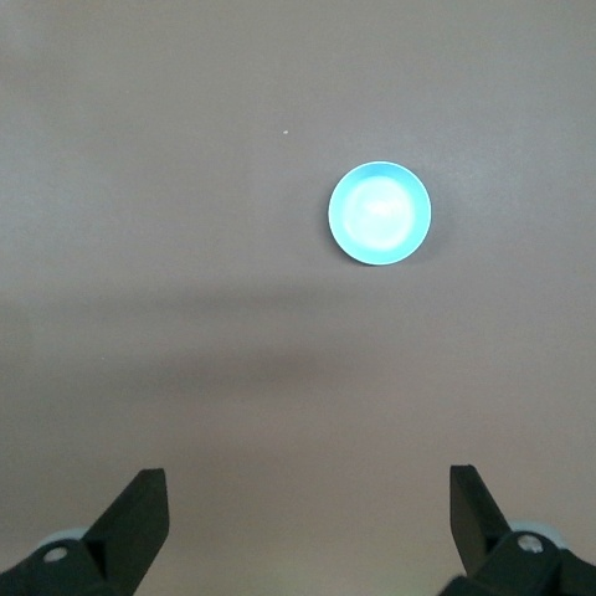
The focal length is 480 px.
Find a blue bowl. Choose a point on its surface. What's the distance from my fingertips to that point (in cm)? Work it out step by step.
Where the fingertips would meet: pixel (309, 474), depth: about 16.4 cm
Blue bowl: pixel (380, 207), depth: about 59.4 cm
Ahead = object depth - fingertip depth = 59.4 - 16.4 = 43.0 cm
Right of the fingertips: about 6.0 cm
Down from the fingertips: about -17.3 cm
Straight-line distance = sqrt(ahead^2 + right^2 + down^2) = sqrt(43.0^2 + 6.0^2 + (-17.3)^2) = 46.7 cm
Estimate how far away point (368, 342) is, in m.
0.627
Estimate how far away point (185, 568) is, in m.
0.689
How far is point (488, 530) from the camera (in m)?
0.113
